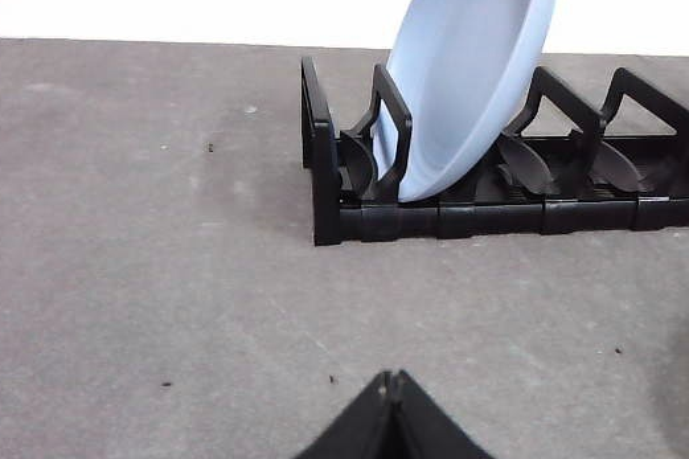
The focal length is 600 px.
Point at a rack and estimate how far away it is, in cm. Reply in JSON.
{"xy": [586, 179], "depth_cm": 43.0}
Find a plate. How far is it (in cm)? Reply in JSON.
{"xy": [468, 44], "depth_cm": 39.8}
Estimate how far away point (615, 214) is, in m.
0.405
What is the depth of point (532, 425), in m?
0.267
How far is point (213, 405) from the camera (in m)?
0.262
